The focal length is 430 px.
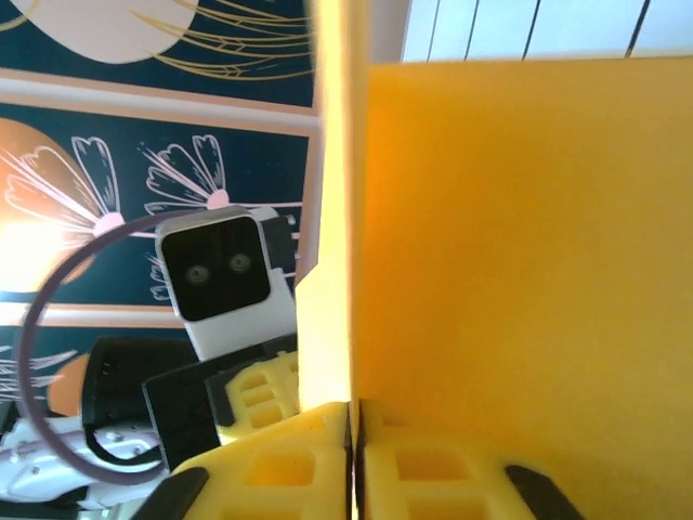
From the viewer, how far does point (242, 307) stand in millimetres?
194

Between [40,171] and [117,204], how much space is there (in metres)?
0.107

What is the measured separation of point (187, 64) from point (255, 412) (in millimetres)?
581

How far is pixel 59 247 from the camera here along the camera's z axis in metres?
0.648

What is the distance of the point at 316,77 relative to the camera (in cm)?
62.0

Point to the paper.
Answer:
(520, 238)

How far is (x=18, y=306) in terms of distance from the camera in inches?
26.39

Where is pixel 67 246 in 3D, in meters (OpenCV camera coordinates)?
(-0.427, -0.028, 0.650)

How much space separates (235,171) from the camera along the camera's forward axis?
652mm

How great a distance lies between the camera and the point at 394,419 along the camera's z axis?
80 mm

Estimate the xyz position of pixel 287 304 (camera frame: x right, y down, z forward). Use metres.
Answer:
(-0.028, 0.019, 0.202)

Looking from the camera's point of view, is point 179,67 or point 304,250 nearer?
point 179,67

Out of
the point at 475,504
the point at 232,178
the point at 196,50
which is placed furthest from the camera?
the point at 232,178

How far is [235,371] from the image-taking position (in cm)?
17.1

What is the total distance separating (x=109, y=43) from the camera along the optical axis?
563 mm

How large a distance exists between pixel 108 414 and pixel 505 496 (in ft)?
0.778

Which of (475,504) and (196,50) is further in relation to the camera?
(196,50)
